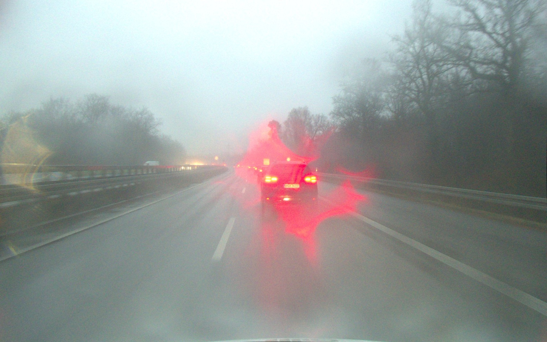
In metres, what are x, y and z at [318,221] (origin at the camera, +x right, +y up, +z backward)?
(1.20, -1.49, -13.57)

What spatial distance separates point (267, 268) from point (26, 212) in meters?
7.39

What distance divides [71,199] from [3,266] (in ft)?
22.8

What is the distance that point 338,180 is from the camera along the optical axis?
13658 millimetres

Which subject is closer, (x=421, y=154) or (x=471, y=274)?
(x=471, y=274)

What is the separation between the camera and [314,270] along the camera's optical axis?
6900 mm

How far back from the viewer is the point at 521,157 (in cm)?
2014

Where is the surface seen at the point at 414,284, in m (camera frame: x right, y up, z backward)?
(1.85, -1.49, -6.21)

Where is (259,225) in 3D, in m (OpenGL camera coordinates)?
(-0.54, -1.62, -13.52)

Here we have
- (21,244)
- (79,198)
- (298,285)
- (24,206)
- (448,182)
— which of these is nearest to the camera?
(298,285)

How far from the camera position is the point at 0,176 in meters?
11.1

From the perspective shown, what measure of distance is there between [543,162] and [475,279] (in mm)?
14839

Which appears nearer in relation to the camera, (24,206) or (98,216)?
(24,206)

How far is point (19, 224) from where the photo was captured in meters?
10.7

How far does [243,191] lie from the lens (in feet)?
44.5

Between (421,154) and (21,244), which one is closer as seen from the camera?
(21,244)

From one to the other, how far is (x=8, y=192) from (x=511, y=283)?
10664 mm

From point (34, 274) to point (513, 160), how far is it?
20.0 meters

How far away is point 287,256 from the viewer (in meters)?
7.75

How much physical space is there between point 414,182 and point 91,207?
24.2 m

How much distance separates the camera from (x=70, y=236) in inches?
399

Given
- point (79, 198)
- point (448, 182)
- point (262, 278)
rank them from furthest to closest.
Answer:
point (448, 182) → point (79, 198) → point (262, 278)

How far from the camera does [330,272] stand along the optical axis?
6.69 meters
